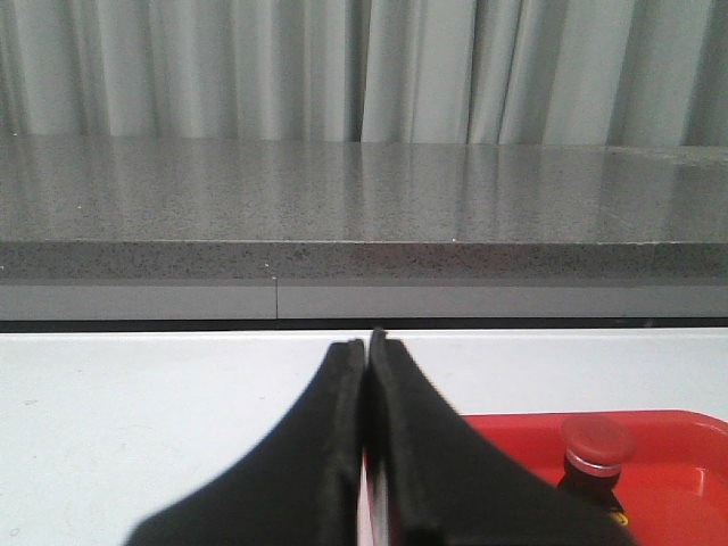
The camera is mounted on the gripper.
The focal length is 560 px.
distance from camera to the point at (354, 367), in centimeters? Approx. 10 cm.
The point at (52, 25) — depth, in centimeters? Approx. 108 cm.
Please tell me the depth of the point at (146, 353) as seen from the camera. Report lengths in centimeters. Approx. 53 cm.
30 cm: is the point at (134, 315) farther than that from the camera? Yes.
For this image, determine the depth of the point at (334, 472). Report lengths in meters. Approx. 0.07 m.
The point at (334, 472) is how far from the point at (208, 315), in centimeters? Approx. 53 cm.
